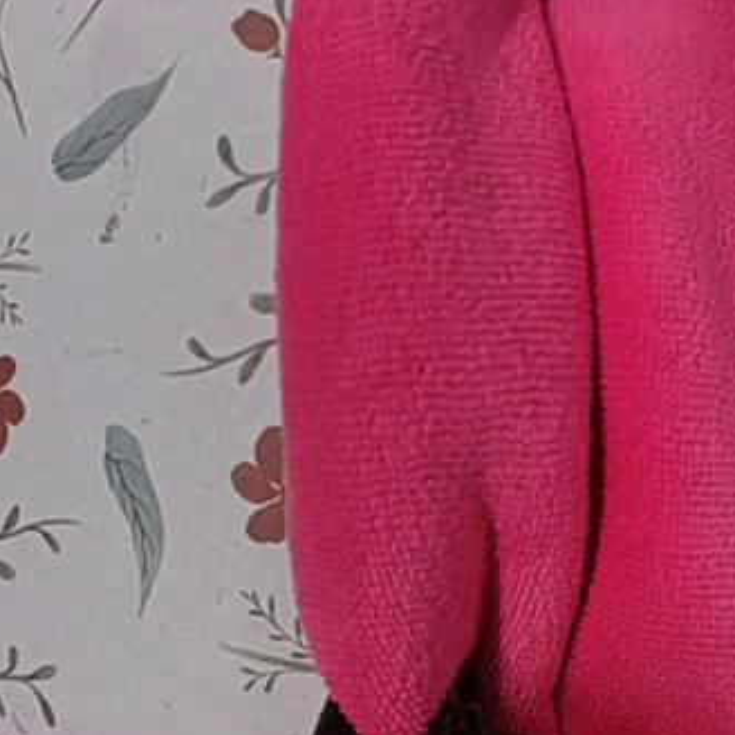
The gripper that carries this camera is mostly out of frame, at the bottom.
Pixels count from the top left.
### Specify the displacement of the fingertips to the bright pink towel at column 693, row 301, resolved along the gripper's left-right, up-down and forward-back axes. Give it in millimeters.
right 35mm / up 50mm / forward 19mm

